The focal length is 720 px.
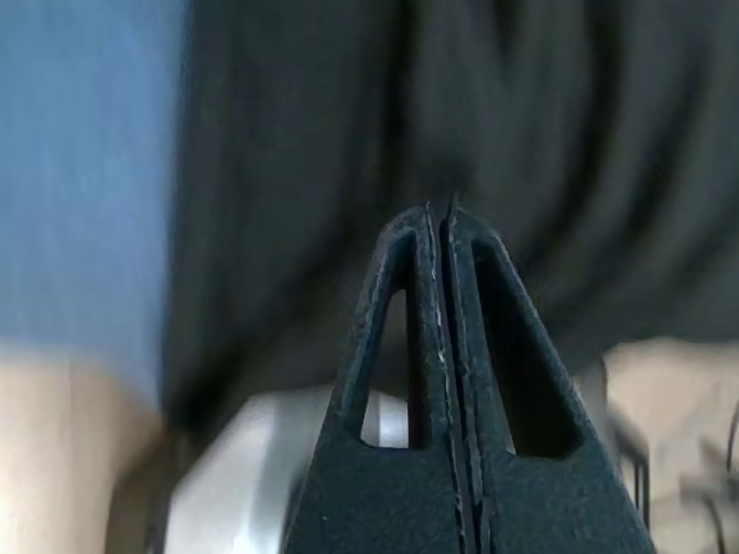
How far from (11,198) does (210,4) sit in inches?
2.52

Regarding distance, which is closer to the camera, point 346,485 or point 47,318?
point 346,485

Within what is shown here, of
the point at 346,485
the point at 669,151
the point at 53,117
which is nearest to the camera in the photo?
the point at 346,485

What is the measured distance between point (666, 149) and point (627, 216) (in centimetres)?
2.4

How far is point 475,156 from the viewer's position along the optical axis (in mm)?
184

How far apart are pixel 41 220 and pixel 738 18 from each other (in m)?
0.211

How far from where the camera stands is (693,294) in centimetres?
26.5

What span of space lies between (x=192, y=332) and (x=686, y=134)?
0.530ft

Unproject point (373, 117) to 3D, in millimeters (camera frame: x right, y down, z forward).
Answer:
(1, -40, 179)

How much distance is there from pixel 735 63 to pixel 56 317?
8.54 inches

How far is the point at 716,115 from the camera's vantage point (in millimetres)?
227

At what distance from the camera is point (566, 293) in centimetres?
23.1

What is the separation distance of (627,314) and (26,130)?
19.6cm

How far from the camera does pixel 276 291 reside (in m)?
0.199

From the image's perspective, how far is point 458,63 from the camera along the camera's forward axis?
17.5cm

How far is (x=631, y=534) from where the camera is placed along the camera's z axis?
0.077 metres

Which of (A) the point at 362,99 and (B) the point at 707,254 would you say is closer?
(A) the point at 362,99

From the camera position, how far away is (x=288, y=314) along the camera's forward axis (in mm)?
202

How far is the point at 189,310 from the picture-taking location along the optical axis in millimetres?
195

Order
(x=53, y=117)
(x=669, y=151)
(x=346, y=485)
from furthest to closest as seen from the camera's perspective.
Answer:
(x=669, y=151) → (x=53, y=117) → (x=346, y=485)

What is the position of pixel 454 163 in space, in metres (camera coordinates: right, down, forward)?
(0.021, -0.029, 0.183)

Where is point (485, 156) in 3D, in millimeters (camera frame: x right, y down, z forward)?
(30, -31, 186)

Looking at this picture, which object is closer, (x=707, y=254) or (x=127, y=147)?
(x=127, y=147)
